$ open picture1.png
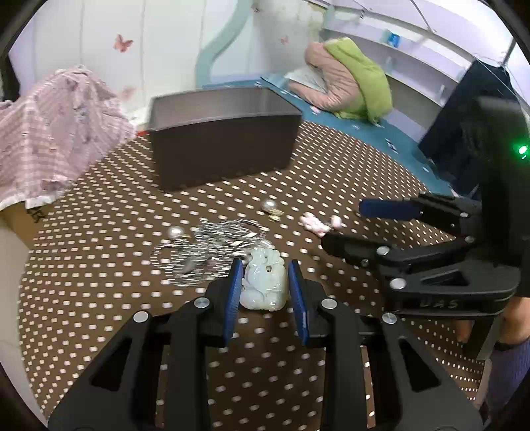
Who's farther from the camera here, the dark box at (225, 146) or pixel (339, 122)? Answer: pixel (339, 122)
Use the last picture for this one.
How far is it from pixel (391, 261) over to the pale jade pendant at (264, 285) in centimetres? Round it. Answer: 7 centimetres
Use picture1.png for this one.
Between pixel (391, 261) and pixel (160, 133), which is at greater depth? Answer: pixel (160, 133)
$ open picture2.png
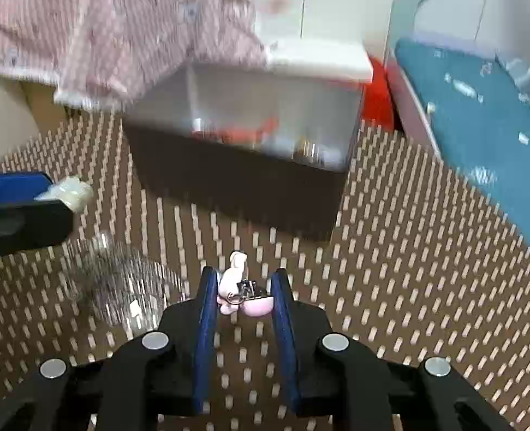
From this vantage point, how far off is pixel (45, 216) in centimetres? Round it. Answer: 10 centimetres
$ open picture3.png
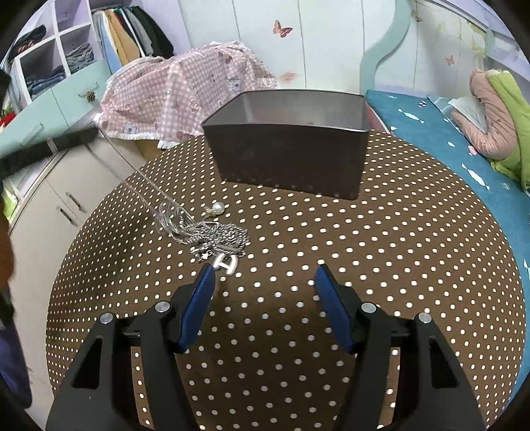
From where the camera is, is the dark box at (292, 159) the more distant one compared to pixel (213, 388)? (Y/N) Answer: Y
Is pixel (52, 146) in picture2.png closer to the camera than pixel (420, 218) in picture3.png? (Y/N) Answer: N
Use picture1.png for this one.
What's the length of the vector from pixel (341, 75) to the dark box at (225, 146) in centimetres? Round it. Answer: 121 centimetres
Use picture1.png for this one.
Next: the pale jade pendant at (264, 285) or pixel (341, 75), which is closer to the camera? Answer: the pale jade pendant at (264, 285)
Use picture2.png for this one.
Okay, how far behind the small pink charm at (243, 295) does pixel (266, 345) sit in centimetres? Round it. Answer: 5 centimetres
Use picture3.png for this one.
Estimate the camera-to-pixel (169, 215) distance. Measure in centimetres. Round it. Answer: 20 centimetres
